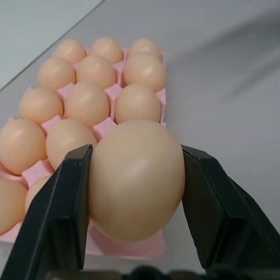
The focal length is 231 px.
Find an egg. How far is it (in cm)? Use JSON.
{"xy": [136, 178], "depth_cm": 7.8}
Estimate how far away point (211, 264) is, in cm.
6.9
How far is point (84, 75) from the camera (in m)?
0.211
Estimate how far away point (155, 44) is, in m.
0.246
